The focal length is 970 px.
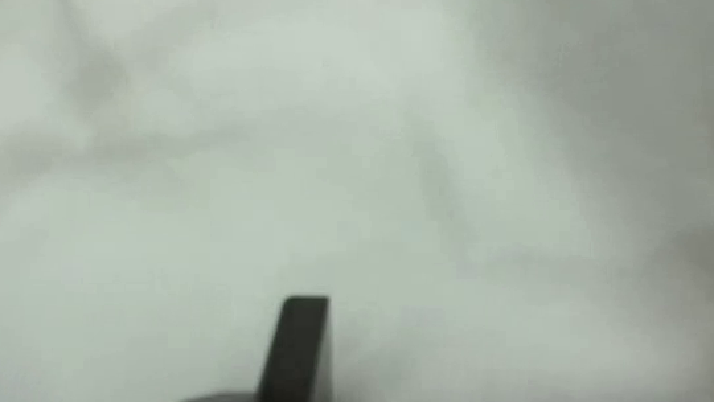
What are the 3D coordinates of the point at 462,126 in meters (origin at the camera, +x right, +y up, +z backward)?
(0.021, 0.015, -0.192)

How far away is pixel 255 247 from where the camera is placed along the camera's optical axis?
0.620ft

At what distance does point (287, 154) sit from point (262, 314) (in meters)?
0.033

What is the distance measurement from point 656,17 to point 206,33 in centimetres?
9.0

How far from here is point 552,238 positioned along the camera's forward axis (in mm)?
180

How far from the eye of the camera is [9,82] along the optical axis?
204 millimetres

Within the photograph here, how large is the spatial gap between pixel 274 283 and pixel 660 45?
8.3 centimetres

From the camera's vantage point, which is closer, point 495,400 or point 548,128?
point 495,400

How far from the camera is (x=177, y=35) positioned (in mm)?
204

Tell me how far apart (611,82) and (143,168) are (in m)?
0.093

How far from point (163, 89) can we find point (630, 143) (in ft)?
0.309

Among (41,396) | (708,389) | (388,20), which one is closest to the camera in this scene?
(708,389)

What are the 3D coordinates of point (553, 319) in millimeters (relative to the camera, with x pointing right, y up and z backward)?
(35, -21, -172)

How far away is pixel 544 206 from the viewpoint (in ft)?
0.600

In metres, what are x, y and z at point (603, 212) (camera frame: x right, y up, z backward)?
(0.046, -0.002, -0.176)

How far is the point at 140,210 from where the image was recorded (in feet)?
0.638

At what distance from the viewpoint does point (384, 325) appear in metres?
0.178

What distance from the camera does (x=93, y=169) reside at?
0.198 meters

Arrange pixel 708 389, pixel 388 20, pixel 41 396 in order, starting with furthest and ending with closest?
pixel 388 20
pixel 41 396
pixel 708 389

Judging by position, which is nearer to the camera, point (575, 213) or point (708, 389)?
point (708, 389)

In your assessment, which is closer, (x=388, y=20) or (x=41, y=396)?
(x=41, y=396)

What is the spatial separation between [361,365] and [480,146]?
0.050 m

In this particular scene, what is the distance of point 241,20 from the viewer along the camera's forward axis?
0.204 metres
